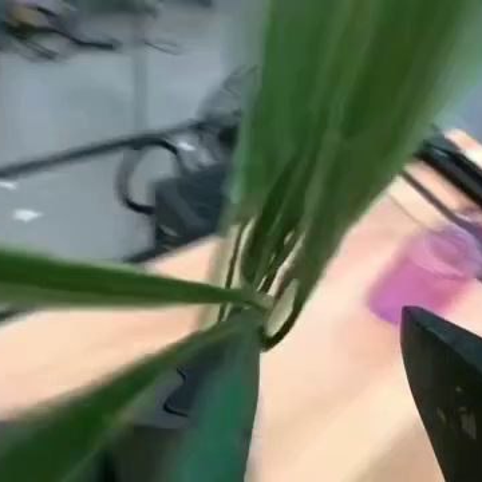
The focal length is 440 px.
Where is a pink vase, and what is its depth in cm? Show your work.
Position in the image: (439, 261)
Endpoints: (383, 318), (469, 234)
Span in pixels = √((469 - 383)² + (318 - 234)²) = 120 px
Physical span ≈ 9.1 cm
Distance = focal length · physical span / span in pixels = 440 · 9.1 / 120 = 33.4 cm
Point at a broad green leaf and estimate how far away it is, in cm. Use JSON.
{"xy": [40, 450], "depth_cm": 3.5}
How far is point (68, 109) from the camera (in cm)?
188.6
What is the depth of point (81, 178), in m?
1.603
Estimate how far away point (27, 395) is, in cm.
24.3
